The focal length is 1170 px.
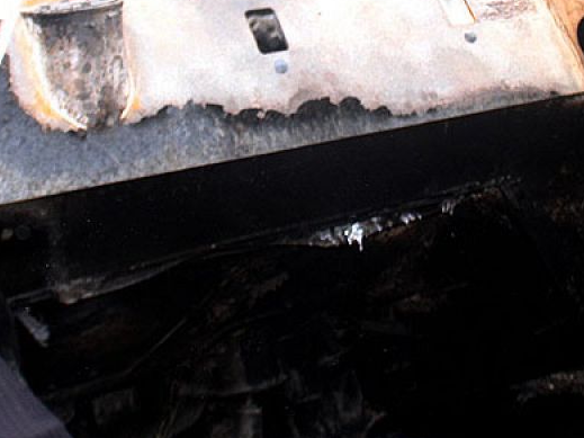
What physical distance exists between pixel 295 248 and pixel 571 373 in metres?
1.97

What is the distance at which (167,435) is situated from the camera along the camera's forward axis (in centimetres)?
366

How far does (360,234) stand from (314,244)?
5.3 inches

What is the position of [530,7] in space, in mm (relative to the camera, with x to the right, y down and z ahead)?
(717, -636, 3469)

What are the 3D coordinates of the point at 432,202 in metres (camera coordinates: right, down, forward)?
(0.40, -0.05, 3.31)

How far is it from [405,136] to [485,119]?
25cm

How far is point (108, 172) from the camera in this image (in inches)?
112

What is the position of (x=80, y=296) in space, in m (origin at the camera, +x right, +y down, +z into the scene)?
(-0.53, 0.19, 2.97)

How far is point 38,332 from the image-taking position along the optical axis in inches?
117

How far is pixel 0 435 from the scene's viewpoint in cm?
218

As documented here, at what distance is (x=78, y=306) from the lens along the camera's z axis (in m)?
3.02

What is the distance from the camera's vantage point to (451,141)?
3.20 m

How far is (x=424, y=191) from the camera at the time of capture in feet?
10.8

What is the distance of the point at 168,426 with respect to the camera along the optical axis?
366cm

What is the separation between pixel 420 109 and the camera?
314 cm

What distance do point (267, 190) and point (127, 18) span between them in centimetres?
59
